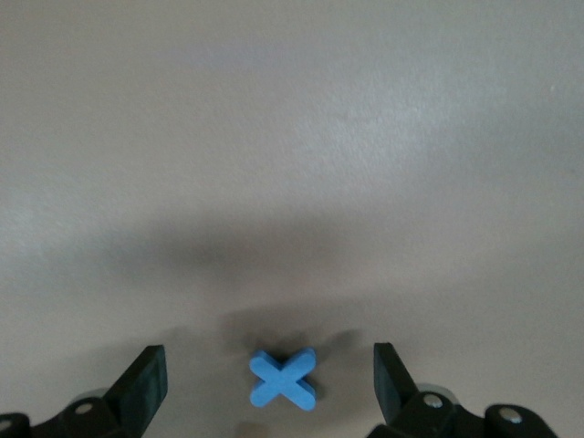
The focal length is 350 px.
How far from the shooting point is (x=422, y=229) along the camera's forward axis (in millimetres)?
168

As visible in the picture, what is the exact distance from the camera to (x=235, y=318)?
0.17 m

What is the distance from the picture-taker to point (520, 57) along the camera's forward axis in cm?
15.7

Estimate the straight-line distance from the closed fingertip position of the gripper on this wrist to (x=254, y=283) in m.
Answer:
0.03

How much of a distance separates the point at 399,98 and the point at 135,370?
0.510 ft

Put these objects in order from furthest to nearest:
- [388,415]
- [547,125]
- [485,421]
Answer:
[547,125]
[388,415]
[485,421]

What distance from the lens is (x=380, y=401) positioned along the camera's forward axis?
13.6 cm

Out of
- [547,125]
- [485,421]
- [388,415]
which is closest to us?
[485,421]

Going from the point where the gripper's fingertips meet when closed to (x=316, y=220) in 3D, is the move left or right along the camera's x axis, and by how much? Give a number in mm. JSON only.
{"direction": "right", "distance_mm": 21}

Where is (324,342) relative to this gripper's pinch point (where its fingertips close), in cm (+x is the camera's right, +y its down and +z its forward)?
(2.6, 0.1, 1.2)

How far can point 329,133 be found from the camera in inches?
6.42

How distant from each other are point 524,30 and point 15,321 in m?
0.28

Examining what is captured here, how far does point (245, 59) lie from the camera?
158mm

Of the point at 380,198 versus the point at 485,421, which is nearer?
the point at 485,421

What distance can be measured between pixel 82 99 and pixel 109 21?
0.120 feet

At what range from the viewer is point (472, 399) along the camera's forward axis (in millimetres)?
177

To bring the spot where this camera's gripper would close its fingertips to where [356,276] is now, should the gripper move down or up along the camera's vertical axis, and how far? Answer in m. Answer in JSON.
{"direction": "up", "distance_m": 0.033}

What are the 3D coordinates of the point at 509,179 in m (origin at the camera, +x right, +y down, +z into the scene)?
(0.101, -0.019, 0.164)

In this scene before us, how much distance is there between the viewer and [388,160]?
0.538 feet

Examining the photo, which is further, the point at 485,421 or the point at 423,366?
the point at 423,366

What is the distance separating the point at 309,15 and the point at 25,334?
0.678 ft

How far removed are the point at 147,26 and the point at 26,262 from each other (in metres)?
0.13

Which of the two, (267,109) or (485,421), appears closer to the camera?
(485,421)

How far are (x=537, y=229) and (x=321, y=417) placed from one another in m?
0.14

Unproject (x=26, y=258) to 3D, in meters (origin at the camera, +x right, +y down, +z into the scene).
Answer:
(-0.131, 0.019, 0.172)

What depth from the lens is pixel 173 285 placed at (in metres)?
0.17

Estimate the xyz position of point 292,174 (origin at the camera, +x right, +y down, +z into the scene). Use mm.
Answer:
(-1, -21, 166)
